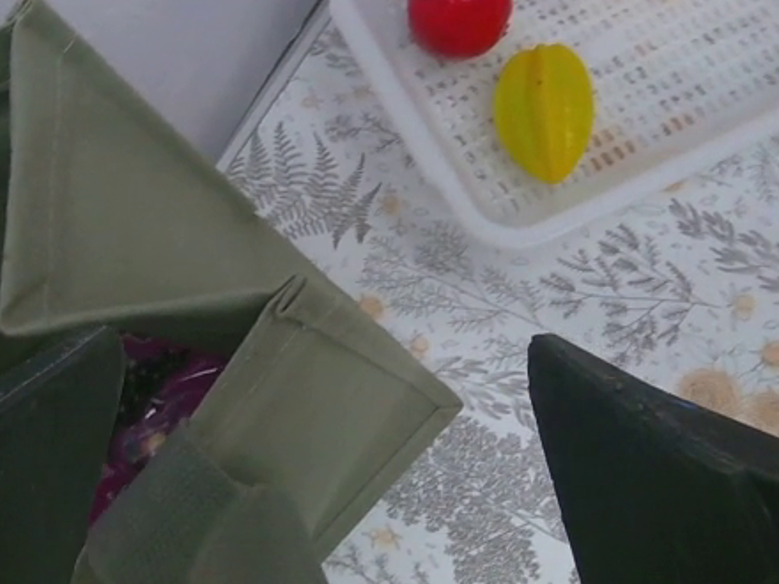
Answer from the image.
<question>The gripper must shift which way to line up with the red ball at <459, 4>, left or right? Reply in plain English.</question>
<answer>To center on the red ball at <459, 4>, the arm must translate right.</answer>
